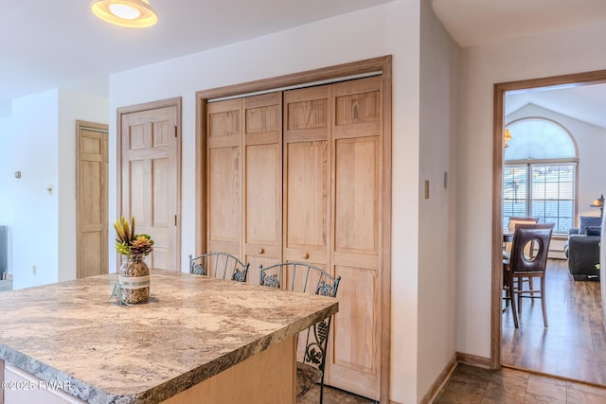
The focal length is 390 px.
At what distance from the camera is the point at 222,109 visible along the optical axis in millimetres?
3139

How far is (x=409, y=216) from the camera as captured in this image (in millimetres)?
2275

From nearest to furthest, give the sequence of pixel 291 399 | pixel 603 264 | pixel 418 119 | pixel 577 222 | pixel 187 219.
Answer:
1. pixel 291 399
2. pixel 418 119
3. pixel 187 219
4. pixel 603 264
5. pixel 577 222

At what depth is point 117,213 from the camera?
3795 mm

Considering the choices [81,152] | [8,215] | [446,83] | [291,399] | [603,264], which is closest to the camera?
[291,399]

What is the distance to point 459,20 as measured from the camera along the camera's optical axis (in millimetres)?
2553

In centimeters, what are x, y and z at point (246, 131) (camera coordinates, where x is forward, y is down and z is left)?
(301, -54, 43)

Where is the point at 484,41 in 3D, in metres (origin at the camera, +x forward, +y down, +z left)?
(2.95, -1.21, -1.36)

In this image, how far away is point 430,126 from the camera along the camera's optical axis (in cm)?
244

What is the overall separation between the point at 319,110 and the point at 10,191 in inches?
233

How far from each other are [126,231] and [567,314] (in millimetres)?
4613

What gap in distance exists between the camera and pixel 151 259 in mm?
3580

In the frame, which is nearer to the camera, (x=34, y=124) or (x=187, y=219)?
(x=187, y=219)

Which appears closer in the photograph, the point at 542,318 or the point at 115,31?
the point at 115,31

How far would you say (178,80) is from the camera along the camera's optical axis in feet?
11.0

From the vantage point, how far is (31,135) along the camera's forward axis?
4895 mm

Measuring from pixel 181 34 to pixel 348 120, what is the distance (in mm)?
1375

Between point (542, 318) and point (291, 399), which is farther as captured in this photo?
point (542, 318)

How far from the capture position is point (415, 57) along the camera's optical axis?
7.40ft

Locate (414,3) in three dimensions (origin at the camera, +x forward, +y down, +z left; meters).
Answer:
(2.25, -1.14, -0.64)

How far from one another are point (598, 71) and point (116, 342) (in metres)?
3.22

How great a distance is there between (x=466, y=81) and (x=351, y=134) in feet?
4.04

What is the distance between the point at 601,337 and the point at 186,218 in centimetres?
384
